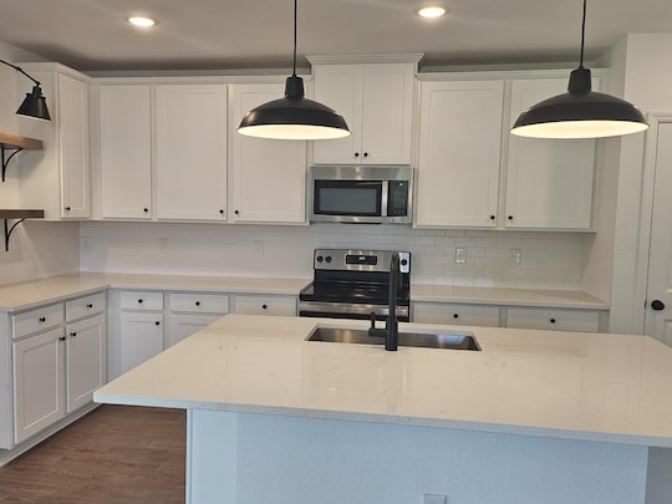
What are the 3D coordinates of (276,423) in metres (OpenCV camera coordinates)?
(-0.20, 0.58, 1.76)

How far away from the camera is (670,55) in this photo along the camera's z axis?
311cm

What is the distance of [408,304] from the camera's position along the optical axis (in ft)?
11.2

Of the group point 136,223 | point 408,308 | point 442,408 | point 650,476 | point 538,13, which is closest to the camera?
point 442,408

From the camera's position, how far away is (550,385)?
1666mm

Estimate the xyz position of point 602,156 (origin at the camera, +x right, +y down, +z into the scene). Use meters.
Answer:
(1.75, -0.63, 3.43)

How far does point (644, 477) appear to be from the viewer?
1.59 metres

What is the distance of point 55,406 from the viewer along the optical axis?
10.2 feet

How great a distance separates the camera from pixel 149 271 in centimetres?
425

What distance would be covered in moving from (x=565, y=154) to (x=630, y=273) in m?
0.87

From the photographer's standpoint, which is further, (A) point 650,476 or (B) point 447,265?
(B) point 447,265

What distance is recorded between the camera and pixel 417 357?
194cm

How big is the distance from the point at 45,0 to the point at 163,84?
1.08 meters

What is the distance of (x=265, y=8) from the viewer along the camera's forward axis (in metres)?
2.85

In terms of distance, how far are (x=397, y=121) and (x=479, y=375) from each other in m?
2.25

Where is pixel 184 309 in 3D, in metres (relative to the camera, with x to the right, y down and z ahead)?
(-1.07, 0.41, 3.65)

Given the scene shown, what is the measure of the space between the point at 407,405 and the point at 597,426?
0.49 meters

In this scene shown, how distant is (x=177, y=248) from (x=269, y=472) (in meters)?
2.80

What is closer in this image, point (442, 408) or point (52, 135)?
point (442, 408)

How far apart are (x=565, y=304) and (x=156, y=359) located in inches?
100

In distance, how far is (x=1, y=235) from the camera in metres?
3.43

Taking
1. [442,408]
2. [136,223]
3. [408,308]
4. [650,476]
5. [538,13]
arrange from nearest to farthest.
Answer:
1. [442,408]
2. [650,476]
3. [538,13]
4. [408,308]
5. [136,223]

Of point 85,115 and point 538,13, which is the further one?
point 85,115
